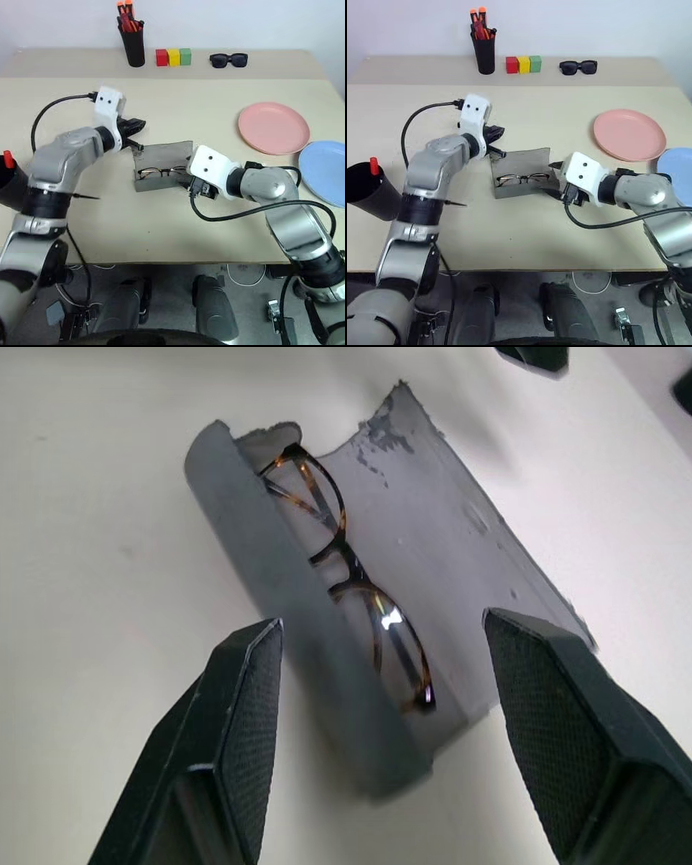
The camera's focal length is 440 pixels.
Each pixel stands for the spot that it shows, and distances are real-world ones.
Euclidean distance the spot at pixel 258,800 to the spot at pixel 351,556	14.1 cm.
Euclidean distance the spot at pixel 225,605 to the spot at pixel 258,829	10.9 cm.
Euclidean distance the spot at pixel 214,740 to the spot at pixel 312,606	9.3 cm.
the spot at pixel 351,556 depth value	20.3 cm.
range offset the spot at pixel 312,606 behind the spot at pixel 258,800	7.7 cm.
